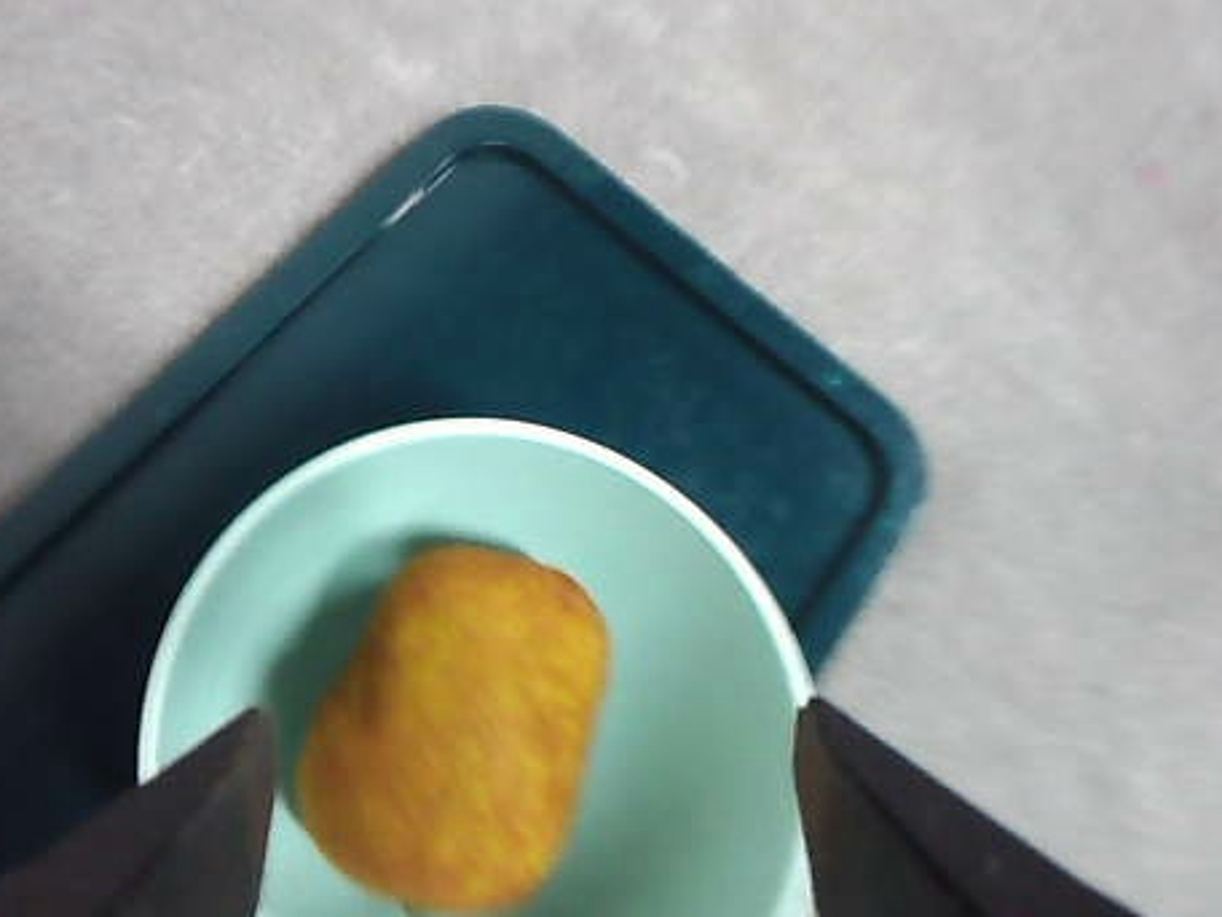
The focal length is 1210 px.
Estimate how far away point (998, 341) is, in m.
0.352
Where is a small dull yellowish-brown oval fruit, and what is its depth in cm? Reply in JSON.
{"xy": [459, 727], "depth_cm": 22.4}
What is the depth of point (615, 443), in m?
0.307
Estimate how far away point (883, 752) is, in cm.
10.8
